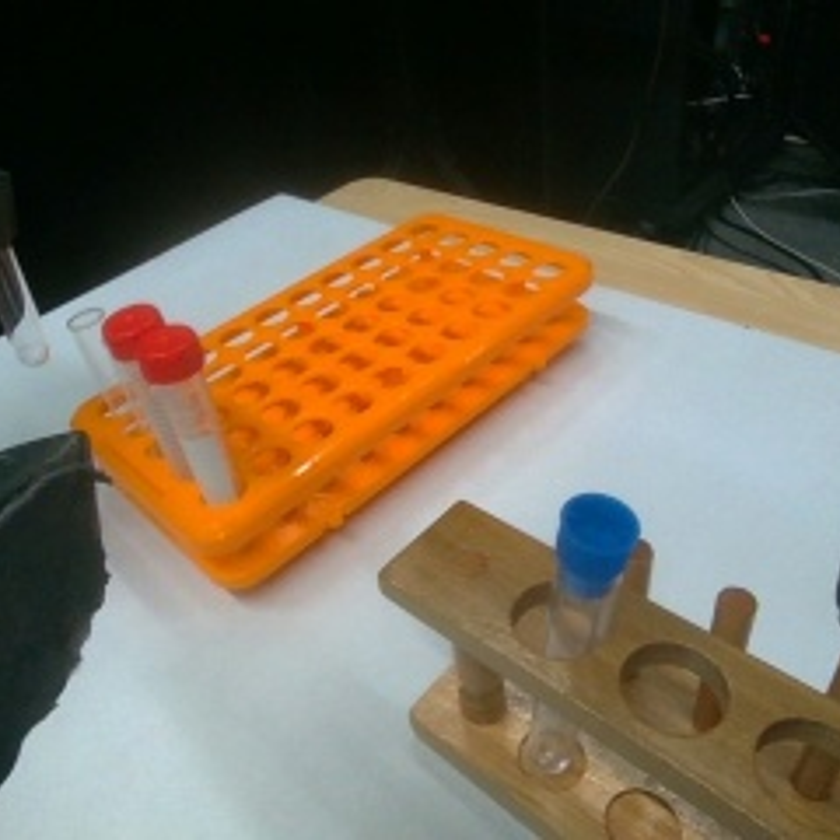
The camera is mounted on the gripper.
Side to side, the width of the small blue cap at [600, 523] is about 15 mm.
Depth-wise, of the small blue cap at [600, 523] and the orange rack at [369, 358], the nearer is the small blue cap.
